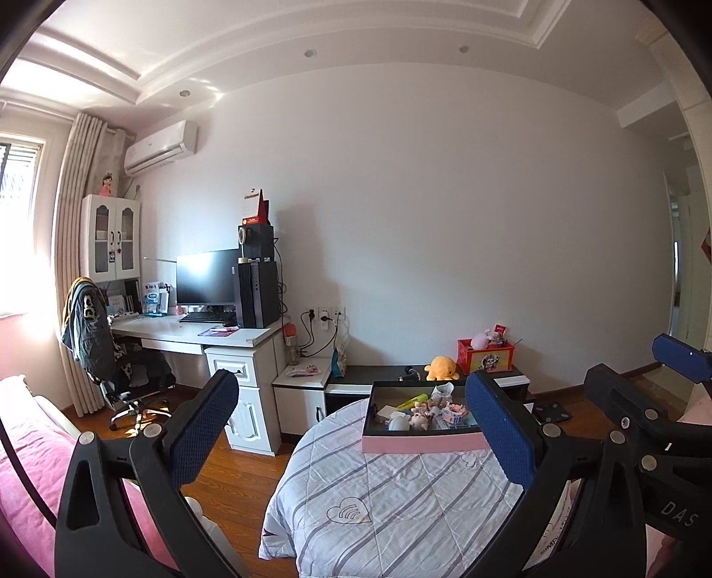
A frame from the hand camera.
The spot at (181, 207) is at a depth of 1.8 meters.
For the spot at (272, 363) versus the spot at (211, 210), the deeper object is the spot at (211, 210).
Of the spot at (131, 283) and the spot at (373, 164), the camera is farther from the spot at (131, 283).
The spot at (248, 66) appears at a camera distance of 1.4 meters.
